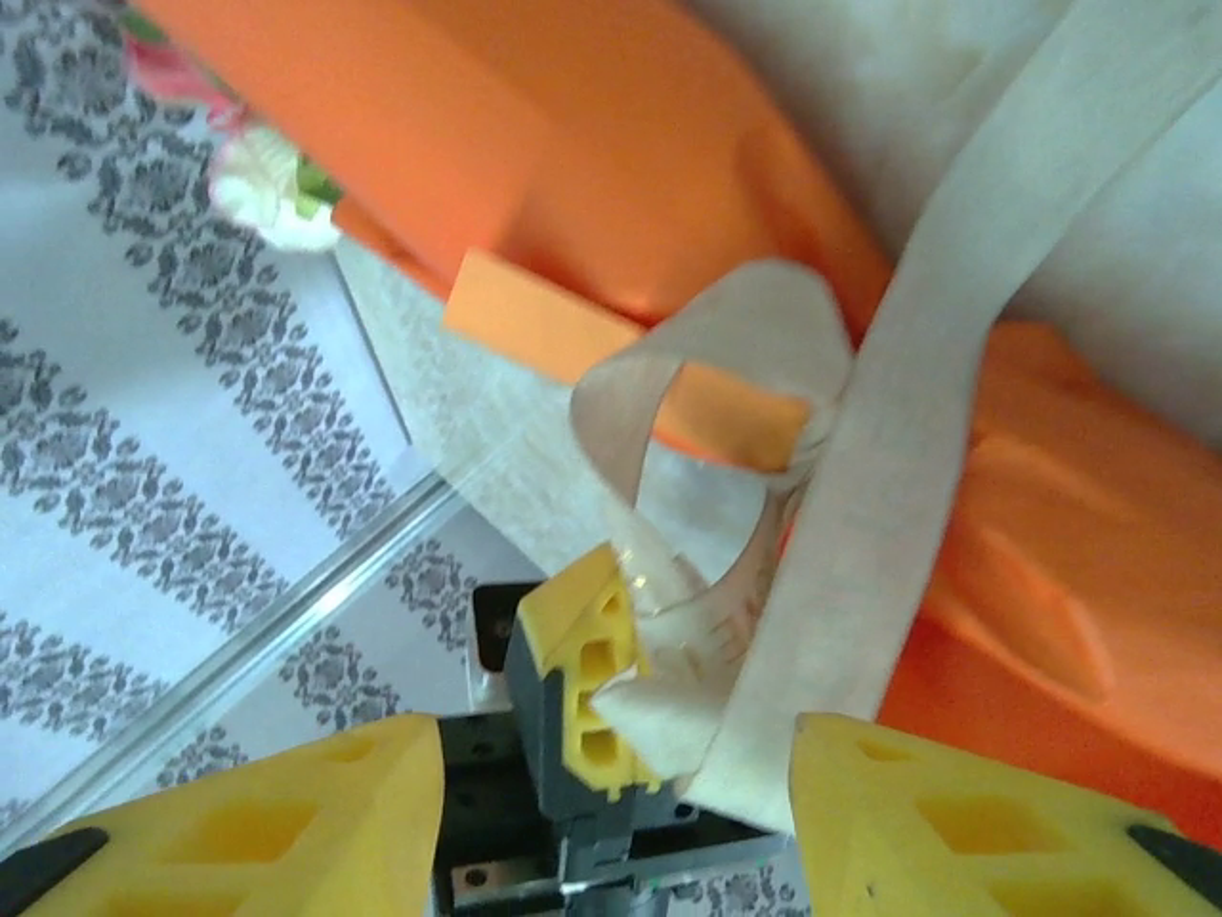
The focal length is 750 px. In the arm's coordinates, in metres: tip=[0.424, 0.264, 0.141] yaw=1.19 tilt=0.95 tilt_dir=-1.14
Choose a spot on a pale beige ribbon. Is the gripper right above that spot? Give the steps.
Pale beige ribbon: pixel (1121, 67)
Going straight down, the gripper lands at: (1100, 212)
Error right in the picture ≈ -0.010 m (measured in the arm's xy plane; from this camera angle, the point appears right of the landing spot)
Error up in the picture ≈ 0.023 m
Picture right, in the arm's axes = (cos(yaw), sin(yaw)) = (cos(1.19), sin(1.19)) = (0.372, 0.928)
Picture up, in the arm's axes = (-sin(yaw), cos(yaw)) = (-0.928, 0.372)
Move = error right × picture right + error up × picture up = -0.010 × (0.372, 0.928) + 0.023 × (-0.928, 0.372) = (-0.025, -0.001) m
Target = tip + move = (0.424, 0.264) + (-0.025, -0.001) = (0.399, 0.263) m
Distance to move = √((-0.025)² + (-0.001)²) = 0.025 m
Lined up (within 0.02 m)? 0.025 ≥ 0.02, so no
